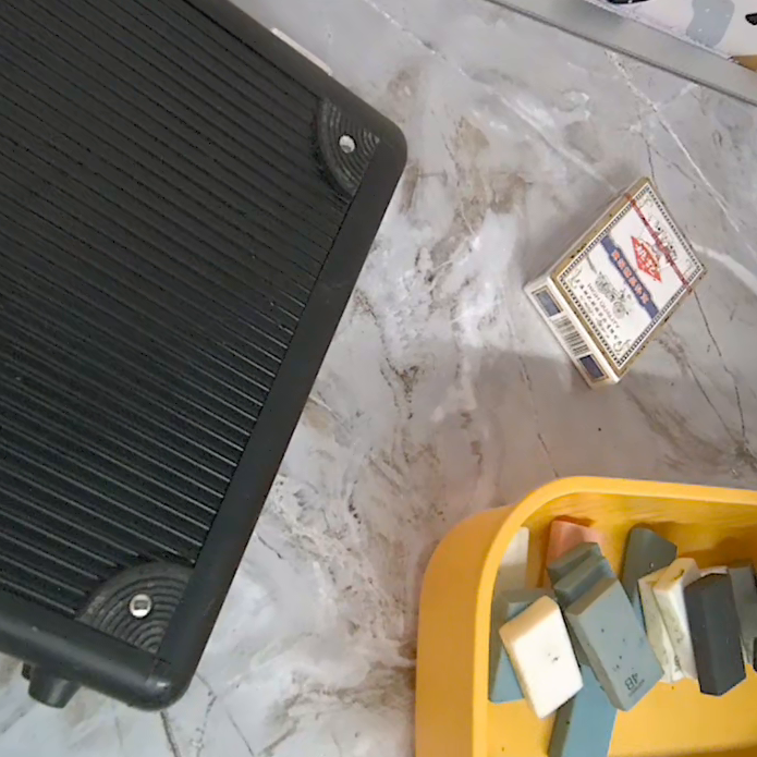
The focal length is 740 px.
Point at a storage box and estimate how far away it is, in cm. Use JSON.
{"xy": [608, 292], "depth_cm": 35.0}
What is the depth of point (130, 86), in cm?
22.7
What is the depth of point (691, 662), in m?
0.325
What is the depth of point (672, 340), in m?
0.387
